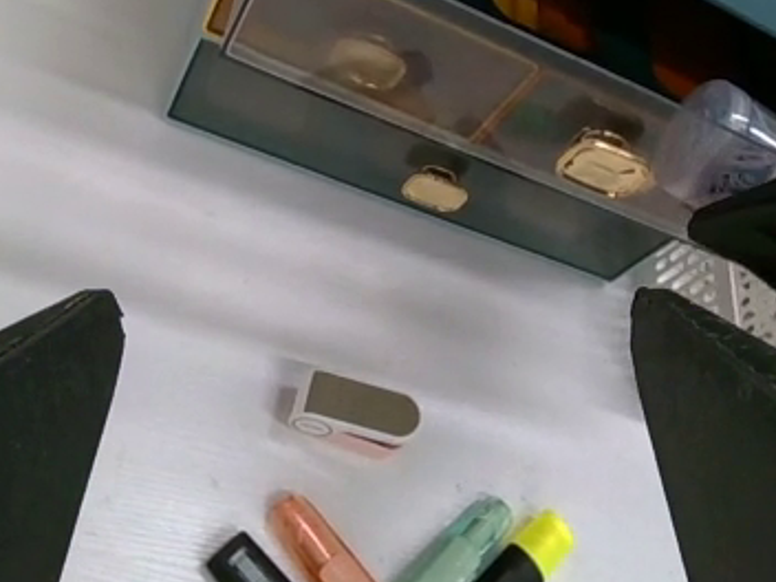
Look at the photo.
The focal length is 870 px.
Would turning the camera right reduce the error in centring the yellow cap @ (545, 536)?
yes
If this photo were turned upside down, which would then appear higher in it: the yellow cap @ (545, 536) or the brass drawer knob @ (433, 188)?
the yellow cap
